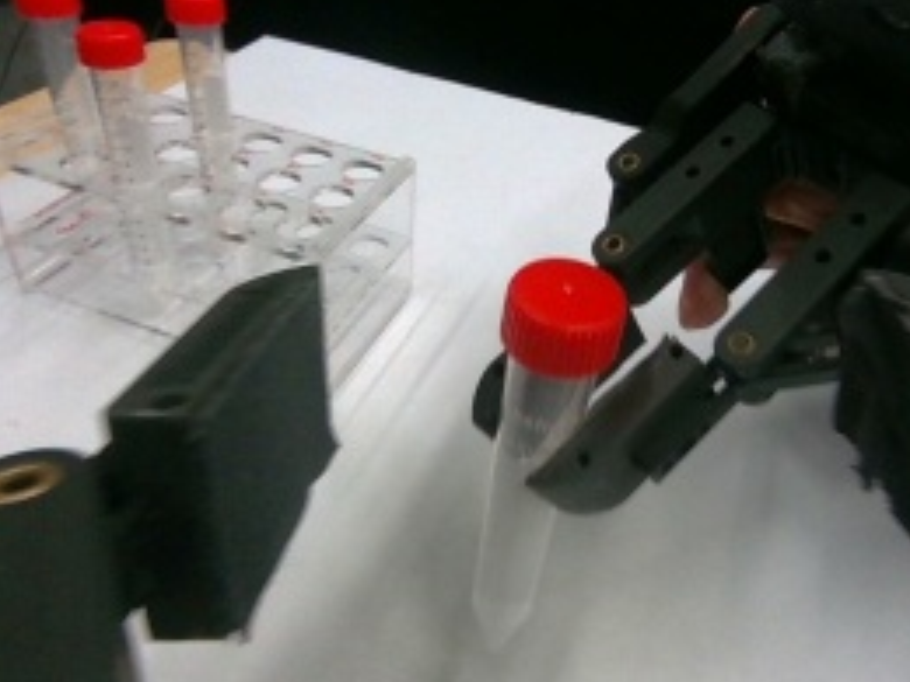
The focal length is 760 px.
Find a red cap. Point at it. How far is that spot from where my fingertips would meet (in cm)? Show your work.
Where the fingertips would meet: pixel (579, 342), depth ≈ 11.4 cm
Red cap: pixel (568, 299), depth ≈ 13.0 cm
Forward = object depth − fingertip depth = 13.0 − 11.4 = 1.6 cm
Right of the fingertips ≈ 0.0 cm
Down from the fingertips ≈ -0.6 cm
Straight-line distance = √(forward² + right² + down²) = √(1.6² + 0.0² + (-0.6)²) = 1.7 cm
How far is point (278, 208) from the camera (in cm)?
29.0
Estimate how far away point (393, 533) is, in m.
0.262
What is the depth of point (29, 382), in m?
0.296
